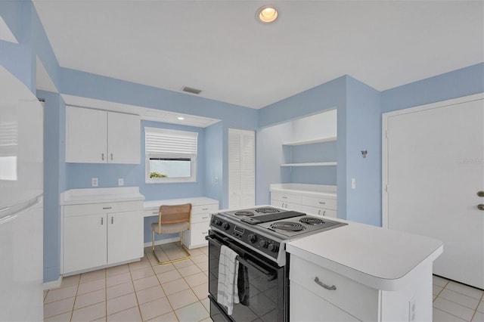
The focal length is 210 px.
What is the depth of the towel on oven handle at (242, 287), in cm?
143.5
